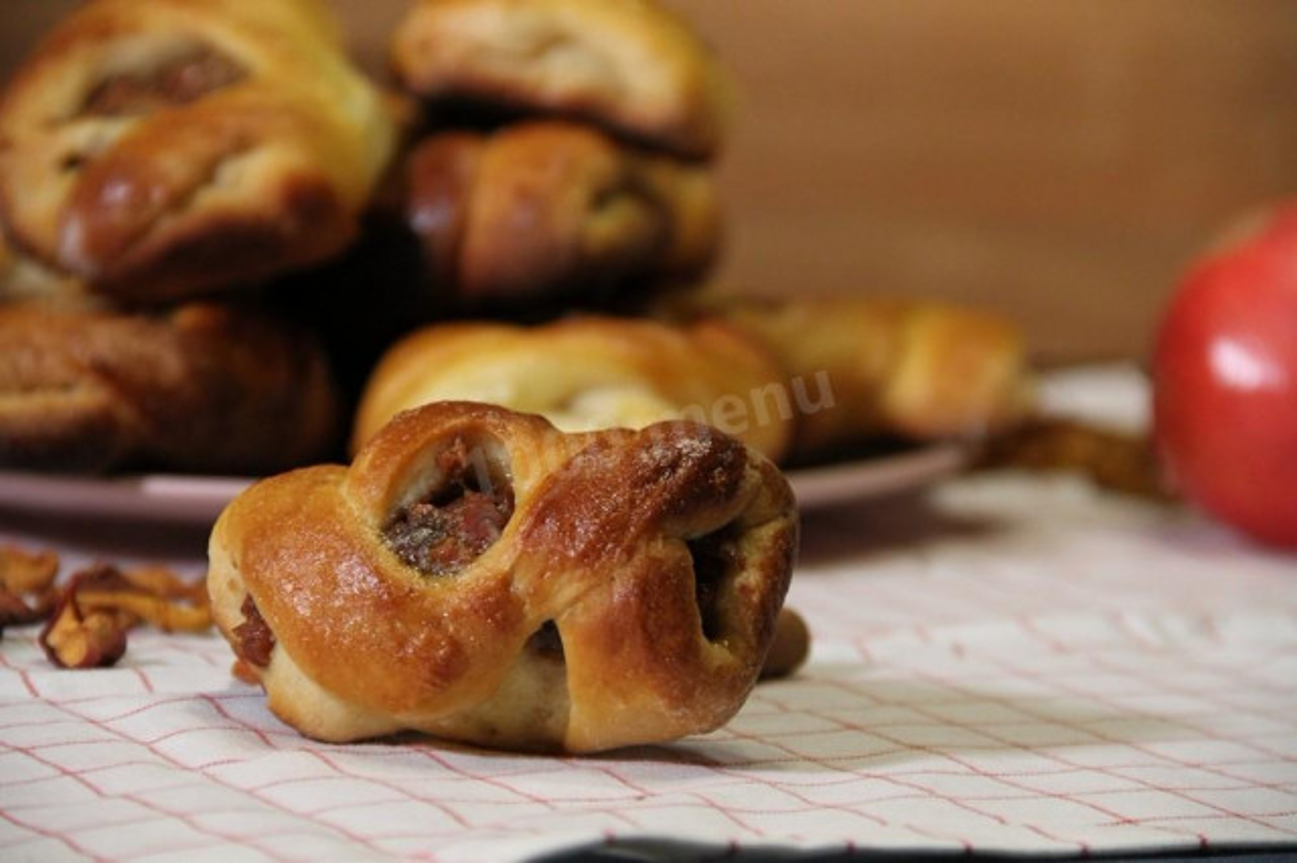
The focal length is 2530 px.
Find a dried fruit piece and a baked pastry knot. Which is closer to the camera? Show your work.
Dried fruit piece: at (118, 610), depth: about 46.5 cm
Baked pastry knot: at (509, 582), depth: about 39.0 cm
Compare the depths: 39.0 < 46.5
Answer: baked pastry knot
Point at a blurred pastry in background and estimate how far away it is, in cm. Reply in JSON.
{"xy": [590, 377], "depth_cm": 55.0}
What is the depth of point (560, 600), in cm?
39.1
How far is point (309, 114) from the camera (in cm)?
55.8
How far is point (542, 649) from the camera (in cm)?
39.9
